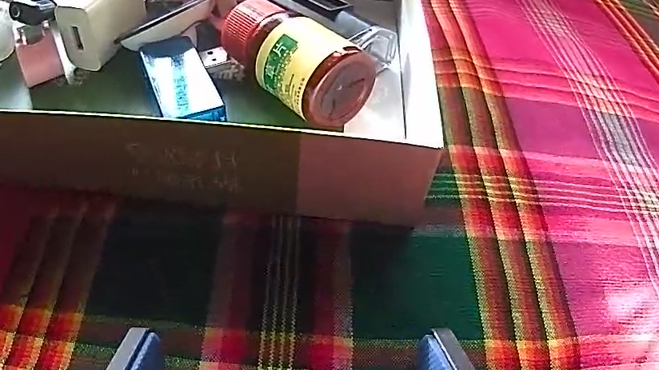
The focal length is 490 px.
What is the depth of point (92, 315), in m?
0.131
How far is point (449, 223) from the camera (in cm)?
15.0
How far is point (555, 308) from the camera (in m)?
0.130
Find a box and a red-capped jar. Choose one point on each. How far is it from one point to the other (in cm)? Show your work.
Box: pixel (371, 169), depth: about 13.1 cm
Red-capped jar: pixel (322, 75), depth: about 15.0 cm
Gap across the image: about 3.4 cm
Depth gap = 15.0 - 13.1 = 1.9 cm
Straight-line distance = sqrt(gap across the image^2 + depth gap^2) = sqrt(3.4^2 + 1.9^2) = 3.9 cm
